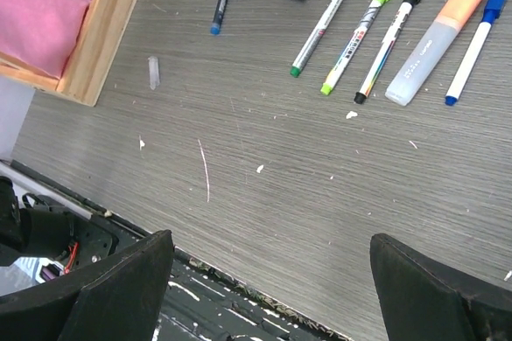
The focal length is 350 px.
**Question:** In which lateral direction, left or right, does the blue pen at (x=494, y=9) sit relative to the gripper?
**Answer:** right

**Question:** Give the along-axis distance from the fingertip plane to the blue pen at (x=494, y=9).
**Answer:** around 8.3 inches

